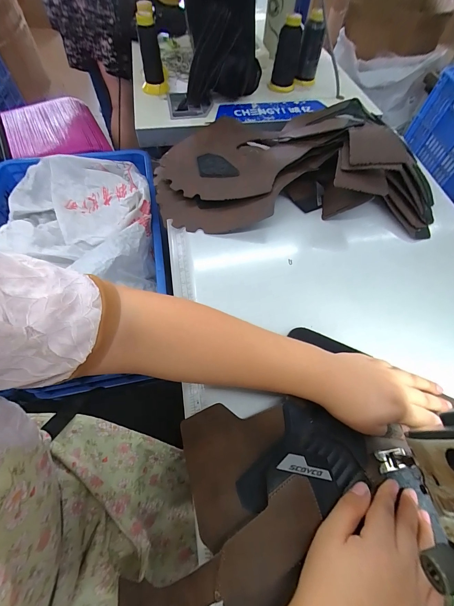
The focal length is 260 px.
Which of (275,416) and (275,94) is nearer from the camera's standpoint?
(275,416)

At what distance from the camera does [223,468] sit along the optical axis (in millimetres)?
270

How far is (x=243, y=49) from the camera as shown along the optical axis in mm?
517

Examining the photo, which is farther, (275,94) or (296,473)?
(275,94)

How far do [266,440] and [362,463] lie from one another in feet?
0.344

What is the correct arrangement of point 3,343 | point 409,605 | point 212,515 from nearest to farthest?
point 3,343
point 409,605
point 212,515

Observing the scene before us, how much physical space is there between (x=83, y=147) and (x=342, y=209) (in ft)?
2.934

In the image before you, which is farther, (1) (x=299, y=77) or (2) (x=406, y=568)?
(1) (x=299, y=77)

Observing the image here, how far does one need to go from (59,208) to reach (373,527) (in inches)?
31.79

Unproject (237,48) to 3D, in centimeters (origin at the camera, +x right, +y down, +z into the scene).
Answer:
(1.9, -48.8, 50.3)

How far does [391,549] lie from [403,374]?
16.4cm

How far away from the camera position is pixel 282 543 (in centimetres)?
23.3

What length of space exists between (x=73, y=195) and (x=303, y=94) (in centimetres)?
64.1

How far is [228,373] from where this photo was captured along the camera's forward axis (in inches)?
9.80

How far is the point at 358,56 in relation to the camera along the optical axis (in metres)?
1.351

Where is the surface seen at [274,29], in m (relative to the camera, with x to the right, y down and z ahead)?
(0.120, -0.690, 0.662)

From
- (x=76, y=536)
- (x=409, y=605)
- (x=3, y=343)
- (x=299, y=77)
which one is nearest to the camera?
(x=3, y=343)

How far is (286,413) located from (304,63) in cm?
73.3

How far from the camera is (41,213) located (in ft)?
2.129

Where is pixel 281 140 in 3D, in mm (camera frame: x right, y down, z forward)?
(98, -295, 476)

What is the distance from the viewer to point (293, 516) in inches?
9.55

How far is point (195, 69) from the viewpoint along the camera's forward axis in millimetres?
517

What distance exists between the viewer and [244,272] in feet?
1.673
